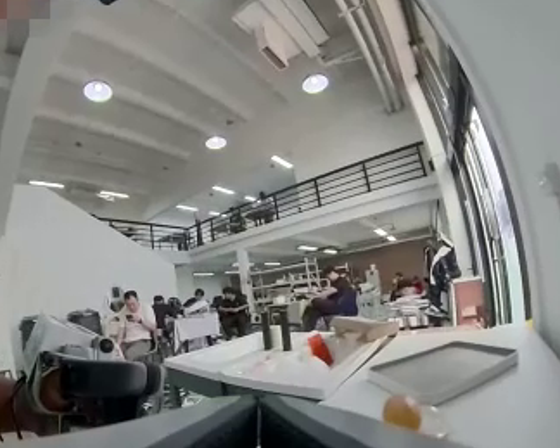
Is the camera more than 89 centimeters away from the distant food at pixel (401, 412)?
No.
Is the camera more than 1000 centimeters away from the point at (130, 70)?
No.
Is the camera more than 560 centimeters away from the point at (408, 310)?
No.
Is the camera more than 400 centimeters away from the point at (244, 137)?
Yes.
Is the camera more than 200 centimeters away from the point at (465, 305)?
Yes.
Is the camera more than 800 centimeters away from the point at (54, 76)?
No.
